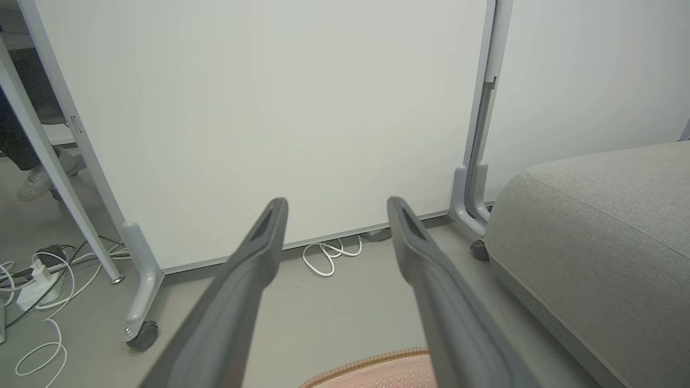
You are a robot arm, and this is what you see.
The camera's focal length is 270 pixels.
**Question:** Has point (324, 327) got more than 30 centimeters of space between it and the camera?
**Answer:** yes

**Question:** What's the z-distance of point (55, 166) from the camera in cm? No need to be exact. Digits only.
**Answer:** 65

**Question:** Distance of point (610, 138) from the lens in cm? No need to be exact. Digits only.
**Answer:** 97

